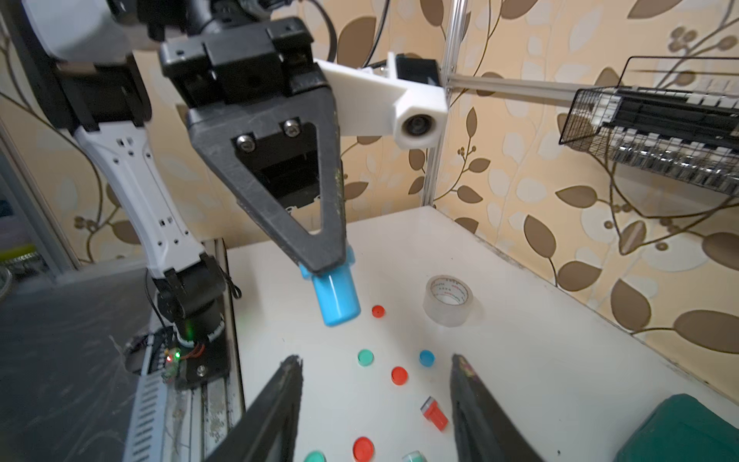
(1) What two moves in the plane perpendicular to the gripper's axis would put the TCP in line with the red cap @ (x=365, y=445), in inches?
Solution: 1 in to the left, 12 in down
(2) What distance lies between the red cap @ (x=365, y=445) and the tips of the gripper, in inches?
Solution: about 13 in
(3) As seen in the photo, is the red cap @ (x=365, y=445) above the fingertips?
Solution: no
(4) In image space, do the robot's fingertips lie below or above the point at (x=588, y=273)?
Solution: below
